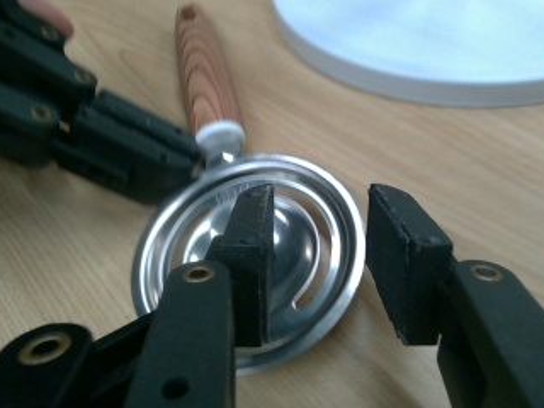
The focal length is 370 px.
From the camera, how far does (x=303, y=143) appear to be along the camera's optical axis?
0.499ft

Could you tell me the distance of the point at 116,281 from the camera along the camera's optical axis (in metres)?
0.131

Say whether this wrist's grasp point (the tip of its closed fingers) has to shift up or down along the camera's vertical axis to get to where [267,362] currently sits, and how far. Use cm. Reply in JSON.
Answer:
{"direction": "down", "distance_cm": 3.6}

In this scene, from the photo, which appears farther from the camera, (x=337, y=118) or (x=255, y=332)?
(x=337, y=118)

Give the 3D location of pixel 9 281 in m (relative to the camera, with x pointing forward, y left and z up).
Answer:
(0.140, 0.094, -0.028)

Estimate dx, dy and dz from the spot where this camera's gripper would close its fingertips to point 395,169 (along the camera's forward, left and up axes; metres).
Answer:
(0.025, -0.029, 0.020)

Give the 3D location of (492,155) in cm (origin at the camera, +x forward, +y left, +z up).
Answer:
(13.2, -8.2, 1.8)

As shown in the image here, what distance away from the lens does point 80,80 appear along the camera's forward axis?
0.126 meters

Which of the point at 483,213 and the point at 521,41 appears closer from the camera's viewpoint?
the point at 483,213

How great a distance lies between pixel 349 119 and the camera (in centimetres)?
15.5

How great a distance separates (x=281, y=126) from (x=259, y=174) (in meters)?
0.045

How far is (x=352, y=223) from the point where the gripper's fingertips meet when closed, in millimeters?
12

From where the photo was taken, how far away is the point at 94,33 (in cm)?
23.6

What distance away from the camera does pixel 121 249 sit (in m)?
0.139

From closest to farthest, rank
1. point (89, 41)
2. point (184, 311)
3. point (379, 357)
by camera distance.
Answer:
point (184, 311) < point (379, 357) < point (89, 41)

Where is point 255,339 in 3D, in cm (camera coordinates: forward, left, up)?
(7.3, 0.3, -2.7)

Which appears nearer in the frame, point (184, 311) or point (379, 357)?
point (184, 311)

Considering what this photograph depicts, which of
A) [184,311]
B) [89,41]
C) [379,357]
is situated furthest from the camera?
[89,41]

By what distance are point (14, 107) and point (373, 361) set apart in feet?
0.400

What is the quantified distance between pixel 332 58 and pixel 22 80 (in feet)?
0.389

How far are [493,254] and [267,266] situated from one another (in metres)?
0.080

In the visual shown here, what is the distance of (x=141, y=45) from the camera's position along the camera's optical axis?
21.8 centimetres

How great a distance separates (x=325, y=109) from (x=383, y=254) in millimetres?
95

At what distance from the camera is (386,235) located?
0.079 meters

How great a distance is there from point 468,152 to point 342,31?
0.280 ft

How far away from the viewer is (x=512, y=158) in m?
0.129

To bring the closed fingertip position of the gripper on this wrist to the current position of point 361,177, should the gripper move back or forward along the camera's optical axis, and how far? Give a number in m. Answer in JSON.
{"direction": "forward", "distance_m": 0.026}
